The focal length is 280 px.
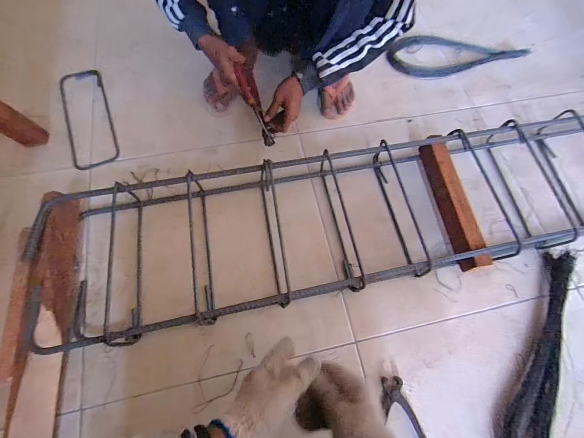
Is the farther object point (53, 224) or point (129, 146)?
point (129, 146)

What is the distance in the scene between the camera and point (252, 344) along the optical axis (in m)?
0.522

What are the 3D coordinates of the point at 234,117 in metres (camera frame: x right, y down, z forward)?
(-0.143, -0.252, 0.706)

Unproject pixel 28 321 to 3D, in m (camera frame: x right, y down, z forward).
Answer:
(-0.417, 0.162, 0.449)

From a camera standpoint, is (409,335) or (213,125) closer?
(409,335)

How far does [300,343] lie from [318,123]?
0.501 metres

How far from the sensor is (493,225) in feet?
2.007

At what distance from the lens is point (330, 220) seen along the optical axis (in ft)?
2.015

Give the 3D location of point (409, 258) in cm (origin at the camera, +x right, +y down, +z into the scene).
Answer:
(23.9, 8.1, 57.8)

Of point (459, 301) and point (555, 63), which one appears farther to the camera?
point (555, 63)

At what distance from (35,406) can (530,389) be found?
31.60 inches

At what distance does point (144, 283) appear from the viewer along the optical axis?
1.783 ft

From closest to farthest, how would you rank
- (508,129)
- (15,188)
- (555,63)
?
(15,188) < (508,129) < (555,63)

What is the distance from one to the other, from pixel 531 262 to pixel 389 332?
330mm

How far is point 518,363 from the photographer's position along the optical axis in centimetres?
50.4

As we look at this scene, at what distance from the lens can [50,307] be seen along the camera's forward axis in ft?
1.555

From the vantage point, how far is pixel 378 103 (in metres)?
0.729

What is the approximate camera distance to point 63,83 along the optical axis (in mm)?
701

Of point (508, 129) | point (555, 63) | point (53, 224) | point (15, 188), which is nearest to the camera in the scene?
point (53, 224)

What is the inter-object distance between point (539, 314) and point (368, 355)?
13.07 inches

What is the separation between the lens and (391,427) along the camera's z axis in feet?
1.554

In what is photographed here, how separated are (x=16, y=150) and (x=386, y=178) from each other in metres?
0.810

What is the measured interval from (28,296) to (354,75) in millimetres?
807
